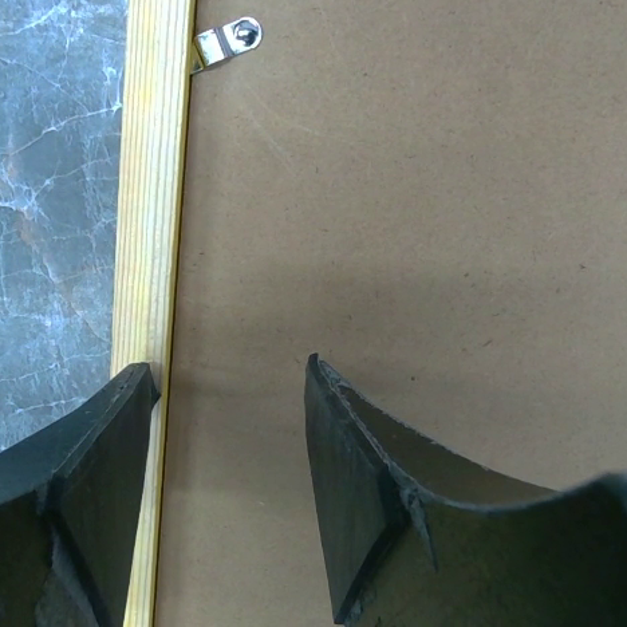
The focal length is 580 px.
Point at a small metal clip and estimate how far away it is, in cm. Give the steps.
Pixel: (233, 38)
Edges: (192, 56), (261, 26)
Apparent size = √((261 - 192)² + (56 - 26)²) = 75 px
Physical size ≈ 1.9 cm
Depth = focal length · physical size / apparent size = 580 · 1.9 / 75 = 14.7 cm
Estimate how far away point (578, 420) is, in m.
0.163
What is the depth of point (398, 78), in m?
0.146
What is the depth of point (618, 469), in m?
0.166
